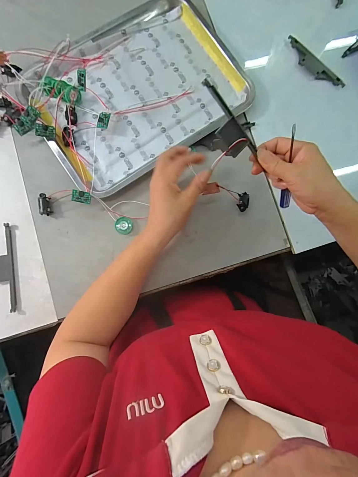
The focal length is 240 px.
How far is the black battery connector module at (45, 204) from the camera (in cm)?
38.4
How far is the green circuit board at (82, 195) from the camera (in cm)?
37.1
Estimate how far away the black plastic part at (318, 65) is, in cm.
44.4
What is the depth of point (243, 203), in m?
0.387
